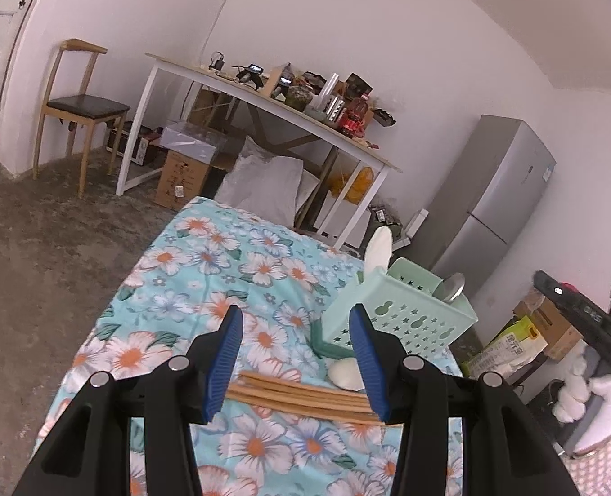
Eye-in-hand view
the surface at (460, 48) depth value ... 173.2 cm.
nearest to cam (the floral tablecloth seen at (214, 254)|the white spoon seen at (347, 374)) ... The white spoon.
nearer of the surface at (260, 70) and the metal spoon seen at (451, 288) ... The metal spoon seen at (451, 288).
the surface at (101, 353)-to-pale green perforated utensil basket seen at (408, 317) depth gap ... 12.6 cm.
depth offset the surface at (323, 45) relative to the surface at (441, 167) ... -40.9 cm.
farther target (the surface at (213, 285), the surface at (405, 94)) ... The surface at (405, 94).
